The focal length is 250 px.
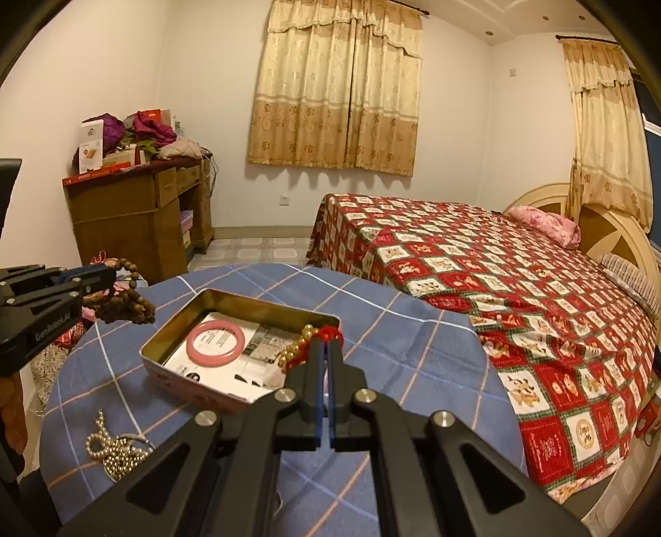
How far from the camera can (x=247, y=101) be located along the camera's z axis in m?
1.663

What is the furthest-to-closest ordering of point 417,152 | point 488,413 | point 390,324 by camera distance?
point 417,152, point 390,324, point 488,413

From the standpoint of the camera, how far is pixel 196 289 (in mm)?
397

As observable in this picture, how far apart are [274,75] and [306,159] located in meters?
0.827

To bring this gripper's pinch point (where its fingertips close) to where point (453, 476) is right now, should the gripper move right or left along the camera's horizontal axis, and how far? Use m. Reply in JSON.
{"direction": "right", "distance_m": 0.031}

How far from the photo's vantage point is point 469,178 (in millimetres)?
2308

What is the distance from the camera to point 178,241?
1255 millimetres

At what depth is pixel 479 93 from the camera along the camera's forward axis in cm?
179.2

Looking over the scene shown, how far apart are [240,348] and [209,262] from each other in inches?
66.94

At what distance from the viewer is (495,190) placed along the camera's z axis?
2107 mm

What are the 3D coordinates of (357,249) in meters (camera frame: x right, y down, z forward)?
(0.120, -0.113, 0.866)

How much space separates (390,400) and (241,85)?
236.4 centimetres

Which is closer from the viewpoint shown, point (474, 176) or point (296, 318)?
point (296, 318)

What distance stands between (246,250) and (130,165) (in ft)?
4.062

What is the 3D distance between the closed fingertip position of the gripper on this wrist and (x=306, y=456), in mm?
139

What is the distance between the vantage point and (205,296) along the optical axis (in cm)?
33.4

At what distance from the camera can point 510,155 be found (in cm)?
180.6

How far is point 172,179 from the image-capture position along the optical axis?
3.469 ft

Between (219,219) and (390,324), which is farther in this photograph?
(219,219)

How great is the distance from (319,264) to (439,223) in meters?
0.823

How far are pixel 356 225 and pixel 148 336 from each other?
746mm

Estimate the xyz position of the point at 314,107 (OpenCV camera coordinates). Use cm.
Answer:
(-6.9, -145.2, 174.7)

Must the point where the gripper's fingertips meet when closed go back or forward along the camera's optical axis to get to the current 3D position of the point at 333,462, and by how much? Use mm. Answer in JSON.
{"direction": "forward", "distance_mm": 58}

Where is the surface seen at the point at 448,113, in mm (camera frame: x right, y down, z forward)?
(1276, -1709, 1918)

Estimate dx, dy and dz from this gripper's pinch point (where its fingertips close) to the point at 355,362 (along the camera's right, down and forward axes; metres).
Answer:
(0.039, 0.063, 0.174)

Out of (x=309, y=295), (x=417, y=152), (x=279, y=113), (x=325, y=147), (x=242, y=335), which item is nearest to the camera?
(x=242, y=335)

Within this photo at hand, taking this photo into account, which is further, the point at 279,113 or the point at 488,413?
the point at 279,113
